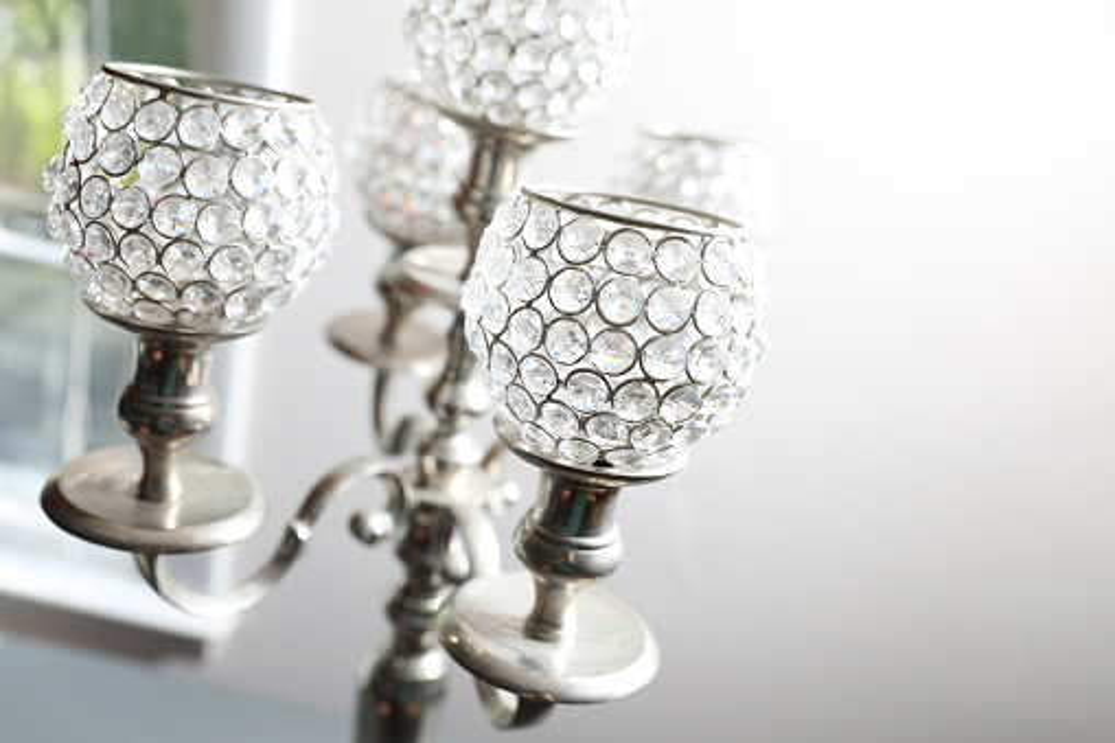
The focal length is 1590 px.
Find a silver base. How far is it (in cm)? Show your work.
Location: (539, 663)
Edge pixels: (439, 619), (658, 665)
Span in the image = √((658 - 439)² + (665 - 619)²) = 224 px
Actual span ≈ 9.1 cm
Depth = focal length × actual span / span in the image = 1590 × 9.1 / 224 = 64.6 cm
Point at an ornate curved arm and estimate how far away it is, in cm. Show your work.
Location: (288, 544)
Edge pixels: (169, 601), (406, 481)
Span in the image = √((406 - 169)² + (601 - 481)²) = 266 px
Actual span ≈ 12.4 cm
Depth = focal length × actual span / span in the image = 1590 × 12.4 / 266 = 74.1 cm
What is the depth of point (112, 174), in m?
0.604
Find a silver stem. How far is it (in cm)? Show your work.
Location: (566, 549)
Edge pixels: (546, 641), (583, 481)
Span in the image = √((583 - 546)² + (641 - 481)²) = 164 px
Actual span ≈ 6.6 cm
Depth = focal length × actual span / span in the image = 1590 × 6.6 / 164 = 64.0 cm
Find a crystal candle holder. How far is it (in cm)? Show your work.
Location: (592, 419)
Edge pixels: (531, 717), (640, 200)
Span in the image = √((640 - 531)² + (717 - 200)²) = 528 px
Actual span ≈ 19.6 cm
Depth = focal length × actual span / span in the image = 1590 × 19.6 / 528 = 59.0 cm
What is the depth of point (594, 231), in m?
0.570
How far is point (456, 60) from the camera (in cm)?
67.7
